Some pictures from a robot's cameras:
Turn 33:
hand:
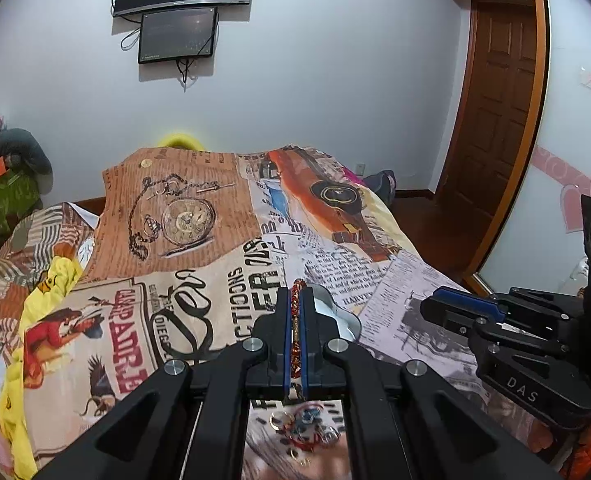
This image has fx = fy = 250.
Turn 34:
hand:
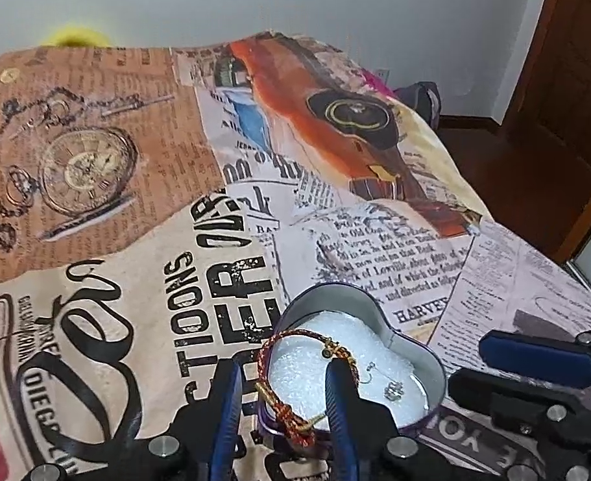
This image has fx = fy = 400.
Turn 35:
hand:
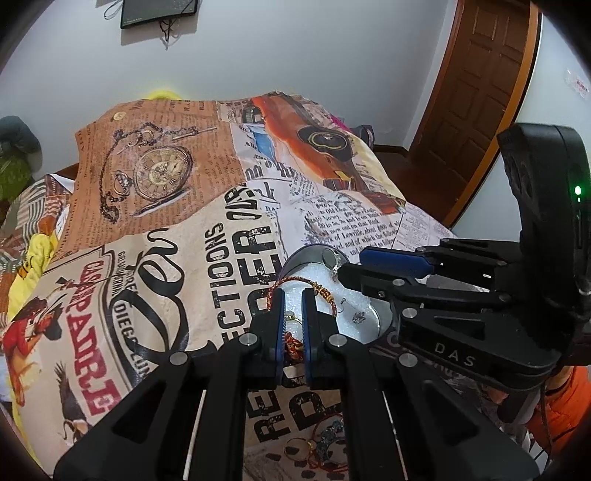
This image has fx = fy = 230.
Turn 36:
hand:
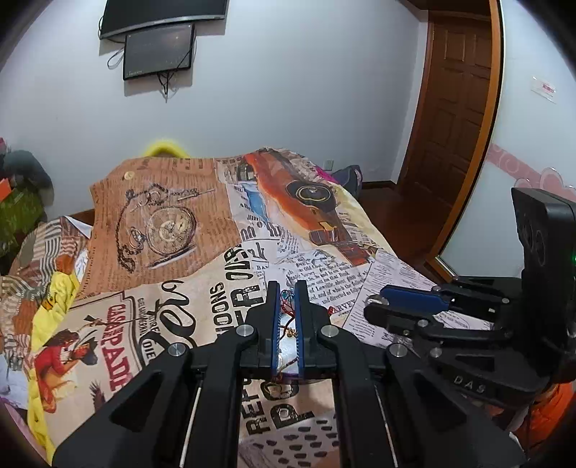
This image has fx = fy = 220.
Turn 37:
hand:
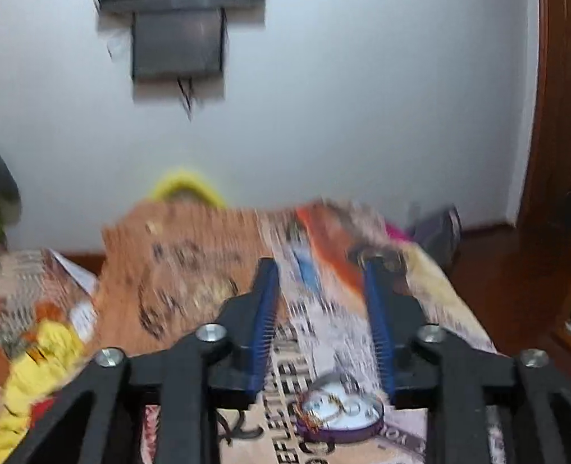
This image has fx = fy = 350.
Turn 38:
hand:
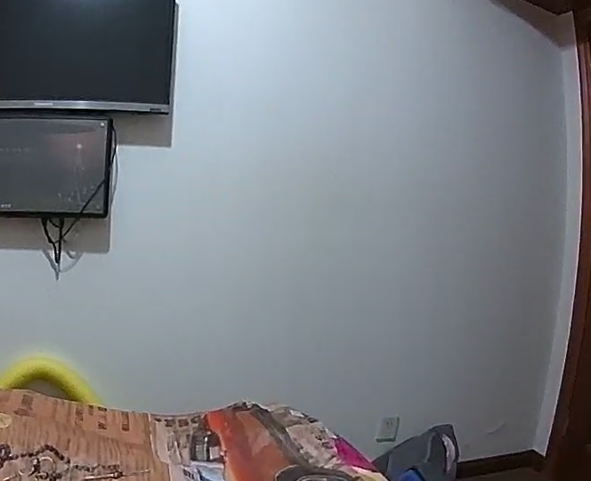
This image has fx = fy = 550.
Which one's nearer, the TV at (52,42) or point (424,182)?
TV at (52,42)
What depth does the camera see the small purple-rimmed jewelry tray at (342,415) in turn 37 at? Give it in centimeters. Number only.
36.7
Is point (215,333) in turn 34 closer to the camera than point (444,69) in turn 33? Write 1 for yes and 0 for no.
1
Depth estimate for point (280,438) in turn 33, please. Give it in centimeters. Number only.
16.8
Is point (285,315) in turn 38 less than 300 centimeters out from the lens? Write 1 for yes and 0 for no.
1
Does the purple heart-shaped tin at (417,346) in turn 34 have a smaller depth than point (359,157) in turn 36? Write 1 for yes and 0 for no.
1
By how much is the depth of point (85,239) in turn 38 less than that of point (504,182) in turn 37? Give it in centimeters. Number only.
44.6
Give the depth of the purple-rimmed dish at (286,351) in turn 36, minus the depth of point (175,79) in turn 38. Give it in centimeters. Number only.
-140.3
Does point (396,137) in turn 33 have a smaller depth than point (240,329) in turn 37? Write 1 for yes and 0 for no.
0
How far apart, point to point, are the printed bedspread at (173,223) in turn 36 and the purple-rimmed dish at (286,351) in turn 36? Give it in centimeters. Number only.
41.3
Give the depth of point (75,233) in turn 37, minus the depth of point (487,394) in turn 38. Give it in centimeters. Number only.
-62.3
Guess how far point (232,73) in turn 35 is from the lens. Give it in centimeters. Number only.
99.4
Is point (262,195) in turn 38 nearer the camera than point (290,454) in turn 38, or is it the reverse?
point (290,454) in turn 38
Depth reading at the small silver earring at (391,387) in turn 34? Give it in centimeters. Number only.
20.1
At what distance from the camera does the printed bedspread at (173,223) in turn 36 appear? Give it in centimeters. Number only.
48.2
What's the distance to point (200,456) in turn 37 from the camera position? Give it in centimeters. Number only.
5.2
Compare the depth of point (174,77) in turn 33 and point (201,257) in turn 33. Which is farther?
point (174,77) in turn 33
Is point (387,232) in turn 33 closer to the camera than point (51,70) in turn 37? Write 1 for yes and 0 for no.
1
